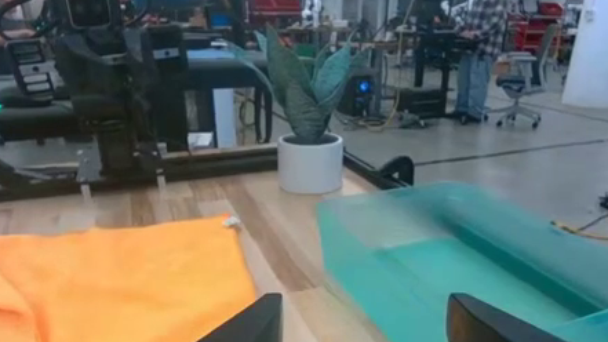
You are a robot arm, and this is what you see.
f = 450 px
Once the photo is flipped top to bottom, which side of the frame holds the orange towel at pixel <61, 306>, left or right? left
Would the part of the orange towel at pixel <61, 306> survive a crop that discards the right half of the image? yes
